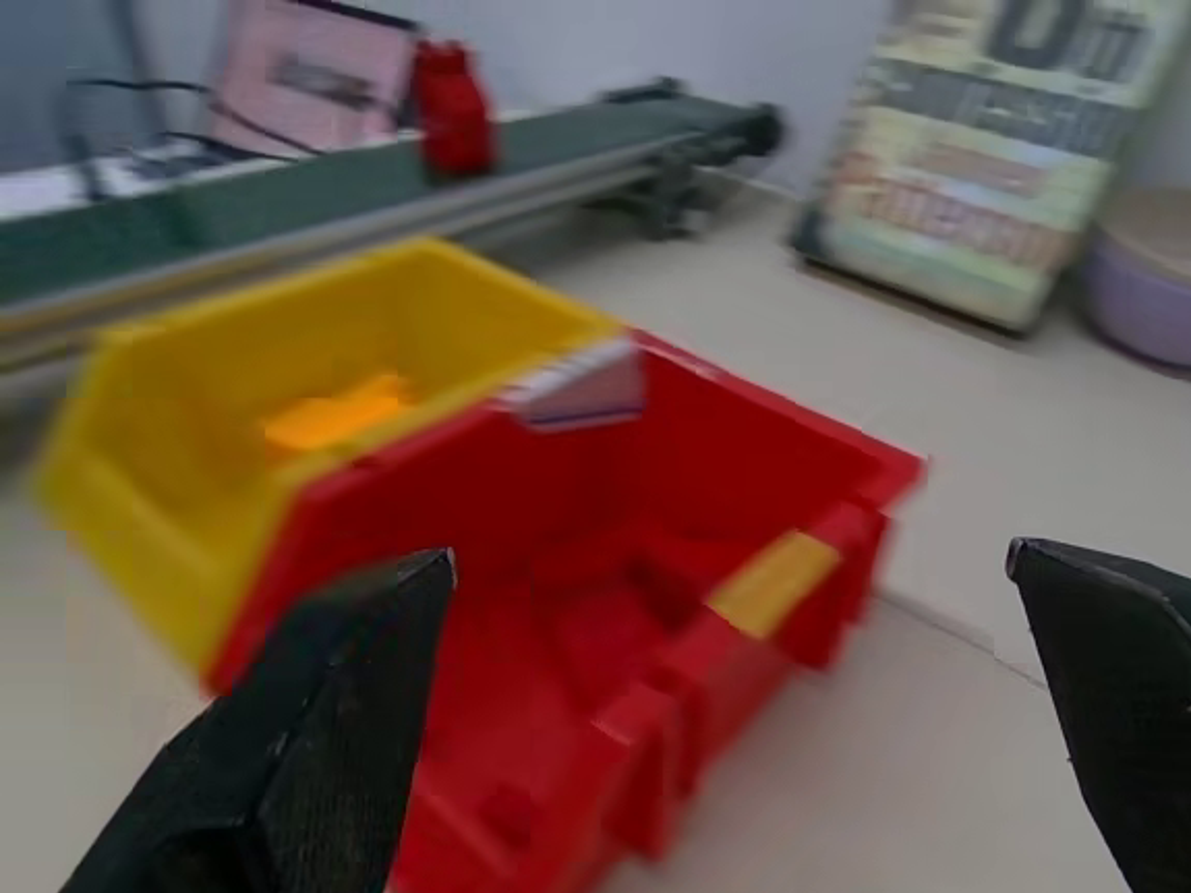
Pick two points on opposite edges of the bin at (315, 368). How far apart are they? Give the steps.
True size: about 17.7 cm
Endpoints: (88, 554), (461, 250)
Apparent size = sqrt((461 - 88)^2 + (554 - 250)^2) = 481 px
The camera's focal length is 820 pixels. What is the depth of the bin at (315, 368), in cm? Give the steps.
Distance from the camera = focal length * true size / apparent size = 820 * 17.7 / 481 = 30.2 cm
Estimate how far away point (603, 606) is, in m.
0.27
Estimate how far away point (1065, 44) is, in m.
0.48
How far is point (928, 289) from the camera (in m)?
0.51
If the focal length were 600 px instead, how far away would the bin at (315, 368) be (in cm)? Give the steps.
Distance from the camera = focal length * true size / apparent size = 600 * 17.7 / 481 = 22.1 cm
